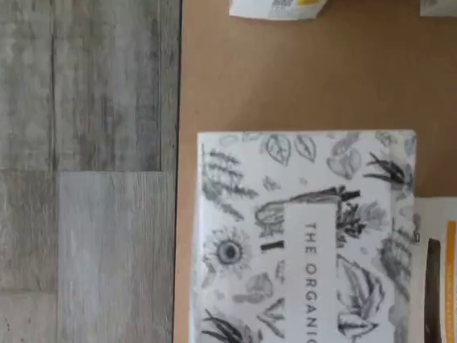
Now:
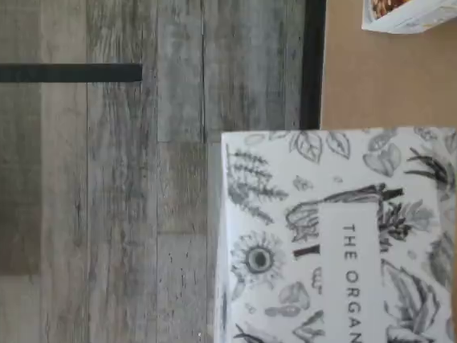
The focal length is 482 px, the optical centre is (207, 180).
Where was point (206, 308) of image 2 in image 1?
out of view
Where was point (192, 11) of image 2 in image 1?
[39, 6]
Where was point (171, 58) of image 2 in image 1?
[11, 63]
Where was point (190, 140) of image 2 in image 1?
[35, 169]
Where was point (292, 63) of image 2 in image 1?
[170, 69]
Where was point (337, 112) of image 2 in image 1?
[200, 125]
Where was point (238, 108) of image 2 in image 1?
[100, 126]
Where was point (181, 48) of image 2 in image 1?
[24, 51]
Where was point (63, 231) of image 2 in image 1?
out of view
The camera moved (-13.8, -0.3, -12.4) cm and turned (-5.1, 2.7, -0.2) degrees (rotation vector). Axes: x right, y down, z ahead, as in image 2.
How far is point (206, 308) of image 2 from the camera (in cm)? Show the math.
In image 1: out of view, so can't triangulate
Depth ≈ 51.8 cm
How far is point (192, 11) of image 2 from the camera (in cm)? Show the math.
In image 1: (39, 6)
Lens distortion: small
Corrected for the turn = (39, 6) rotated by (5.1, -2.7, 0.2) degrees = (7, -49)
Disparity in x = 7 − 192 = -185 px
Pixels from centre = 7 − 207 = -200 px
Depth = (focal length × move right − pixels from centre × move ahead) ÷ disparity = (482 × (-13.8) − (-200) × (-12.4)) ÷ (-185) = (-6651.6 − 2480) ÷ (-185) = -9131.6 ÷ (-185) = 49.4 cm
